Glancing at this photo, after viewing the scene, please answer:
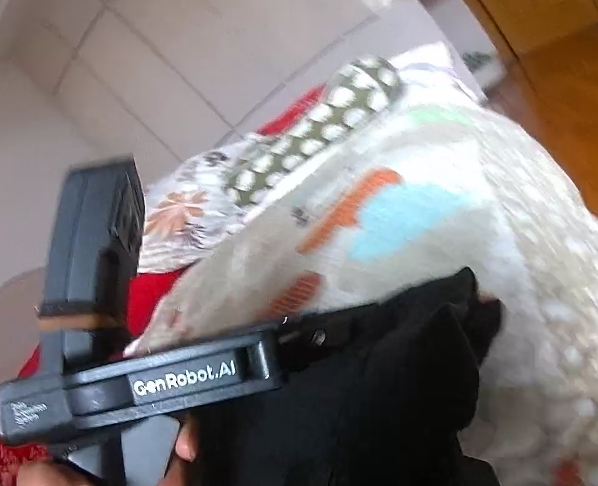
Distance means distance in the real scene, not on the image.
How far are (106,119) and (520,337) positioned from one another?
9.257ft

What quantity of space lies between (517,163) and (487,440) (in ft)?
0.940

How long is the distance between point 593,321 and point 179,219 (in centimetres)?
88.6

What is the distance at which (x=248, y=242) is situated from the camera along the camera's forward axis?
1.968ft

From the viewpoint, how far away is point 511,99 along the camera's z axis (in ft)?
5.654

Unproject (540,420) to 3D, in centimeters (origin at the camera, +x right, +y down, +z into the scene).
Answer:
(9.0, 6.4, 11.2)

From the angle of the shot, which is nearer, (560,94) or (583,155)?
(583,155)

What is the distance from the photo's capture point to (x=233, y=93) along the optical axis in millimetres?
2195

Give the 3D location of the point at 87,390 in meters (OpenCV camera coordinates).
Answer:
(-0.074, 0.044, 0.110)

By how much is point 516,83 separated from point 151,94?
217.9 cm

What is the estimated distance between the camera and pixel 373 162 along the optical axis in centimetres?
42.0

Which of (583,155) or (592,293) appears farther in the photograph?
(583,155)

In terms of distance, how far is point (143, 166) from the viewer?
2.547m

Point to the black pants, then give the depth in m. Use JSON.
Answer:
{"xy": [379, 419], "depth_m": 0.091}

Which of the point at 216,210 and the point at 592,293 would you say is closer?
the point at 592,293

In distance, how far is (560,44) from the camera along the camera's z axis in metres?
1.923

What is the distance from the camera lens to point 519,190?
26.5 centimetres

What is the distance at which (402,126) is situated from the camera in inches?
19.07
